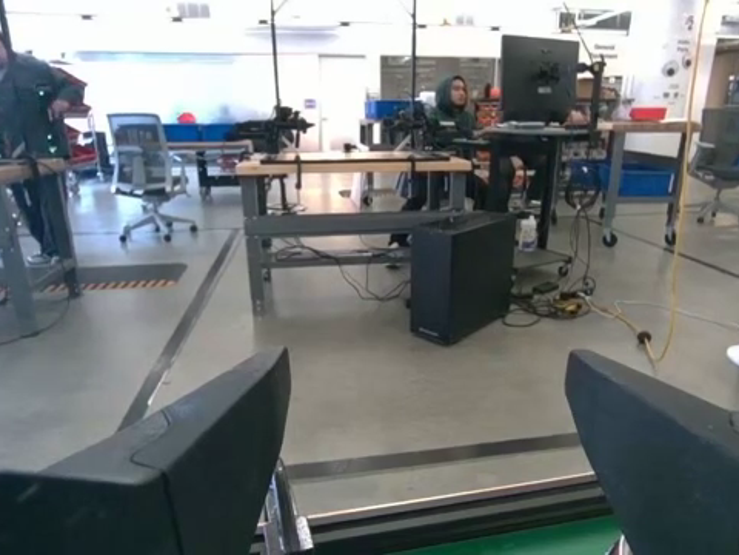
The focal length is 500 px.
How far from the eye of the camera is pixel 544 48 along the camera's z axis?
9.402 ft

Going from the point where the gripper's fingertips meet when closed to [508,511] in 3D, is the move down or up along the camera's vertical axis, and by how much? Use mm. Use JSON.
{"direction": "down", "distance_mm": 127}

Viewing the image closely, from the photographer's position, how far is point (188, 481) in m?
0.063

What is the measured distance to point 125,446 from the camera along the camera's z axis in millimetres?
65

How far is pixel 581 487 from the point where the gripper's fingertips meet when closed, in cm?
27.7

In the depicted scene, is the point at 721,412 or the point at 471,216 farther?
the point at 471,216

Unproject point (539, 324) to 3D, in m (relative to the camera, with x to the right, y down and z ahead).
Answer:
(0.827, 0.228, 2.397)

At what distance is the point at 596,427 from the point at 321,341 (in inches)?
87.68

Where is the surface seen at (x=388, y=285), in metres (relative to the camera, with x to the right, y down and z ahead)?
(0.113, 0.049, 2.912)

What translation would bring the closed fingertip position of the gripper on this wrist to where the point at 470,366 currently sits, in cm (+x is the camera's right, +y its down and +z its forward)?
(40.2, 34.5, 193.4)

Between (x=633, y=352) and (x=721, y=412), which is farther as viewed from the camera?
(x=633, y=352)

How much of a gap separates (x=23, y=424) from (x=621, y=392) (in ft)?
6.831

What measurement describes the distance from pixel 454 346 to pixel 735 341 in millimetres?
1290

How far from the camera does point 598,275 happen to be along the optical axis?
3010mm

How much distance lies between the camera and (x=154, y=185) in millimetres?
3356

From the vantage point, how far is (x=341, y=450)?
1.565 m

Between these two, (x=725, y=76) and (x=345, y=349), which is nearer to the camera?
(x=345, y=349)

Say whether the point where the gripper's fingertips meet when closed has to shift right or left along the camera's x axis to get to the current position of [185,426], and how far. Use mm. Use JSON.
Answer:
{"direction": "left", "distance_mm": 39}

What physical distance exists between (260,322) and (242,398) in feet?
8.092

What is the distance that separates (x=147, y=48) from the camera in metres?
3.528

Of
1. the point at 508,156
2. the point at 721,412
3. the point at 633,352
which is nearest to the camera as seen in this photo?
the point at 721,412

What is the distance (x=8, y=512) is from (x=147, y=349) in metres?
2.386

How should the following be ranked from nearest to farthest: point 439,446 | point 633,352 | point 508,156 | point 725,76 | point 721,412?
point 721,412, point 439,446, point 633,352, point 508,156, point 725,76

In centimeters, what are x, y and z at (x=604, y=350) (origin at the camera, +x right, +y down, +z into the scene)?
(102.6, 32.0, 214.0)

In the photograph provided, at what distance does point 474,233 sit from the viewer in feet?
7.247

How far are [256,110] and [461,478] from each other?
3.151 metres

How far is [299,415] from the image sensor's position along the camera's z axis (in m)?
1.751
